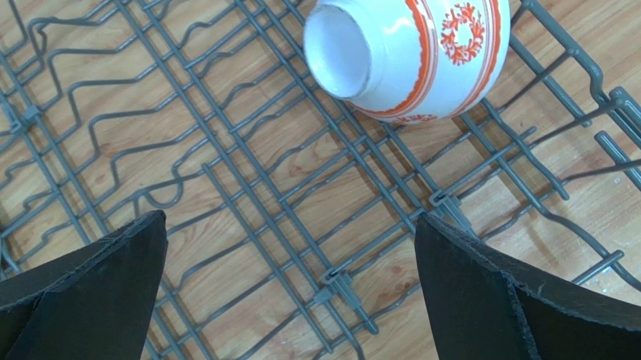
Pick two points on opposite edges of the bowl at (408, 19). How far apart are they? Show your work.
Physical size ≈ 9.5 cm
Edges: (305, 23), (510, 23)
Apparent size = 510 - 305 = 205 px
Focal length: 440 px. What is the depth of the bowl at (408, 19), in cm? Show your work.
Distance = focal length × physical size / apparent size = 440 × 9.5 / 205 = 20.4 cm
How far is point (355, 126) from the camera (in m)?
0.29
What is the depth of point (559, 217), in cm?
25.2
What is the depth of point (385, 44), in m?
0.20
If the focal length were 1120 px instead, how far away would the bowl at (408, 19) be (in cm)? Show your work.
Distance = focal length × physical size / apparent size = 1120 × 9.5 / 205 = 51.9 cm
